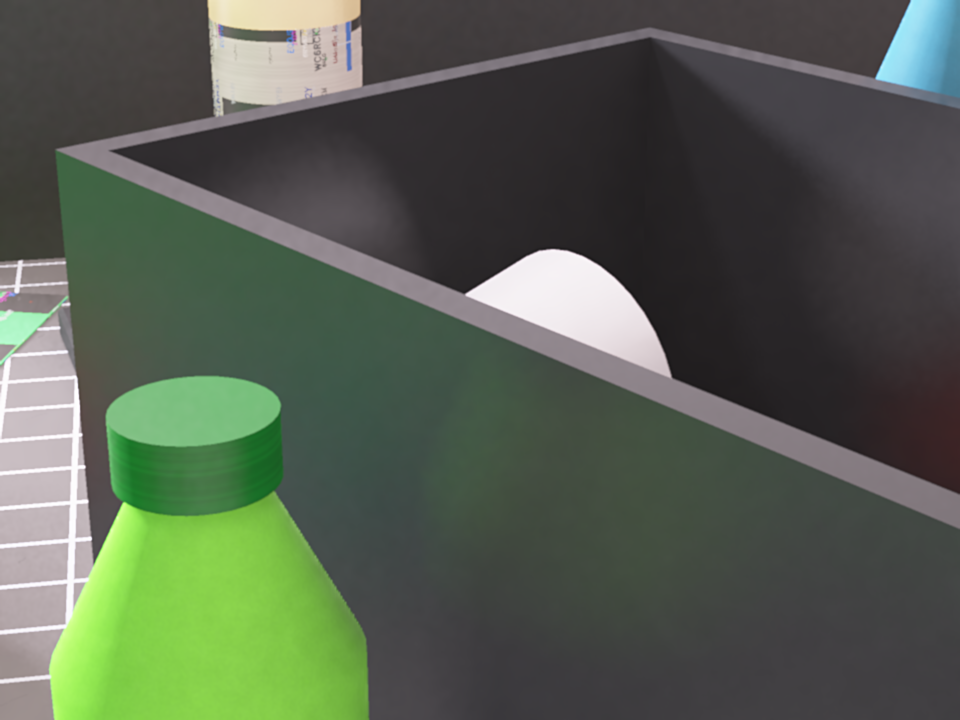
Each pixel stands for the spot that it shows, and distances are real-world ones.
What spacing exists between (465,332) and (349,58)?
19.62 inches

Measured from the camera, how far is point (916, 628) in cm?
27.6

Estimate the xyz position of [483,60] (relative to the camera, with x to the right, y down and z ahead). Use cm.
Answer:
(0.2, -16.0, 100.6)

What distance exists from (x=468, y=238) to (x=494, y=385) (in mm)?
195

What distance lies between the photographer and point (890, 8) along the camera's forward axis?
103.7cm

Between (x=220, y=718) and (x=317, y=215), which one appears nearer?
(x=220, y=718)

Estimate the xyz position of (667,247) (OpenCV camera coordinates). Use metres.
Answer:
(0.057, -0.034, 0.571)

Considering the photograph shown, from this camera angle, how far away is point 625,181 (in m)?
0.565

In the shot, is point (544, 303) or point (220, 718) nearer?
point (220, 718)

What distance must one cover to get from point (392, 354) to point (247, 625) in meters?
0.064

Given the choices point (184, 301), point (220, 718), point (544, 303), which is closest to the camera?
point (220, 718)

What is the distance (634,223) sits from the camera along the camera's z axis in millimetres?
573

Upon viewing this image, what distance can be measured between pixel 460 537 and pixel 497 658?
0.079ft

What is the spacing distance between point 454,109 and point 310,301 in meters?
0.148

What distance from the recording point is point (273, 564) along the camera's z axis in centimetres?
32.7

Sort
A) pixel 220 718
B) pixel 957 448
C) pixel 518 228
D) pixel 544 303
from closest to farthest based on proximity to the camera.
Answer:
pixel 220 718, pixel 544 303, pixel 957 448, pixel 518 228

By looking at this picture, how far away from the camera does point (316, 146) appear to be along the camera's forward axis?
1.588ft

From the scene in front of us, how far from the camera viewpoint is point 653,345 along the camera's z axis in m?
0.474

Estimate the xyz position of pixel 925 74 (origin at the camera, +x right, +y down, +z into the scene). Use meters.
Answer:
(0.133, -0.085, 0.562)

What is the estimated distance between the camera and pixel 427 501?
14.31 inches

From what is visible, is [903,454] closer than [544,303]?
No

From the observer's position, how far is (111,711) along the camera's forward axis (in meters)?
0.322

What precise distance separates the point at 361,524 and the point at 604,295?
11.8 cm
